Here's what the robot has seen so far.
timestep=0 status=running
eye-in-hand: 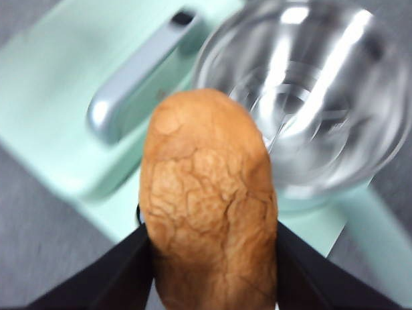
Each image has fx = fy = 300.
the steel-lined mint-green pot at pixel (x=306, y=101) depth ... 0.262 meters
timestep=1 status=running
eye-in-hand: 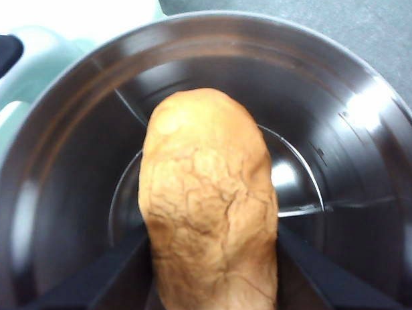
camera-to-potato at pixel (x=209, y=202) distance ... 0.089 meters
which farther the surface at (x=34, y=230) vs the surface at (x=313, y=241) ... the surface at (x=313, y=241)
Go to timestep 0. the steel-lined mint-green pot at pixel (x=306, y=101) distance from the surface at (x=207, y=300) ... 0.209 meters
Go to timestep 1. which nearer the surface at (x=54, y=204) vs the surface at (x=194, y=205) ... the surface at (x=194, y=205)
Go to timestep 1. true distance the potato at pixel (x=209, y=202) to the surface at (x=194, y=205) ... 0.004 meters
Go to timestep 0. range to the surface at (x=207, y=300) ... 0.095 meters
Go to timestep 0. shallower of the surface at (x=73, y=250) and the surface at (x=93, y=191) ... the surface at (x=93, y=191)
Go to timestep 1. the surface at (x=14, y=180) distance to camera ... 0.110 meters
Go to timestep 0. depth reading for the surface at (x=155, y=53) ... 0.247 meters
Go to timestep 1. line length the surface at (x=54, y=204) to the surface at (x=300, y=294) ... 0.100 meters
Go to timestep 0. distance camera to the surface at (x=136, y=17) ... 0.312 meters
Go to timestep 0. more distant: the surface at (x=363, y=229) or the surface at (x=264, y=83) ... the surface at (x=264, y=83)
